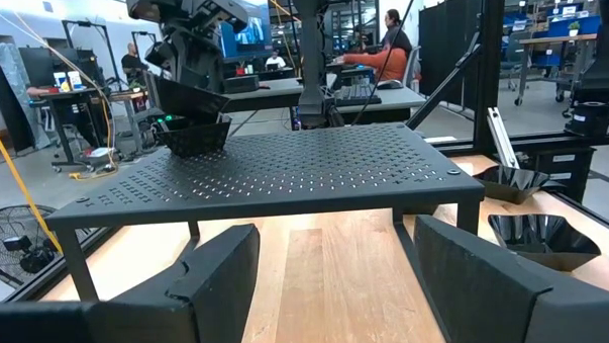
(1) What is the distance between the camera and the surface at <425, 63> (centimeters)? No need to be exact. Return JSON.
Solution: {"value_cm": 417}
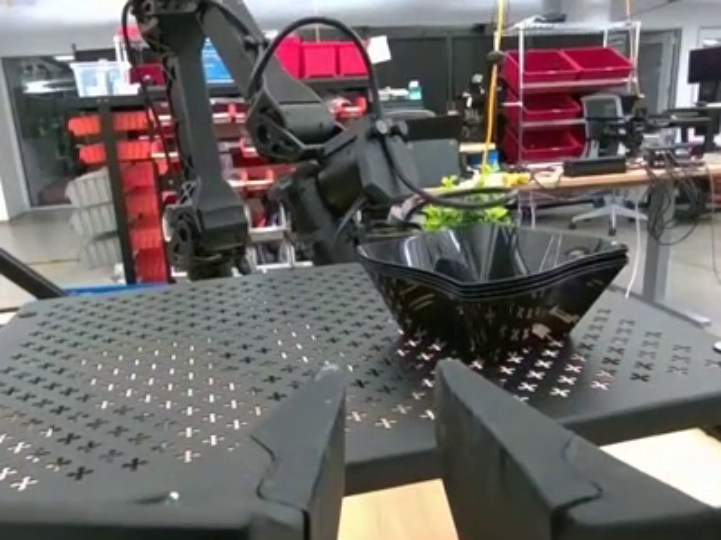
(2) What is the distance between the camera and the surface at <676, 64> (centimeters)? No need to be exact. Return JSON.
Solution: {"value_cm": 490}
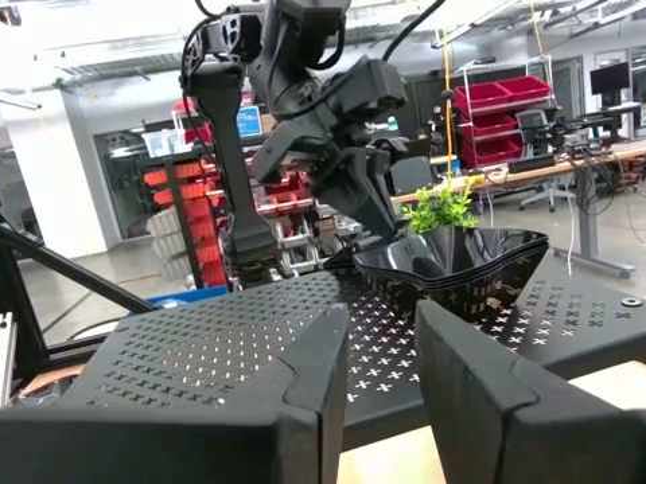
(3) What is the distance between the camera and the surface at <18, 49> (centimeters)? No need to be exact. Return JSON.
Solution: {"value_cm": 423}
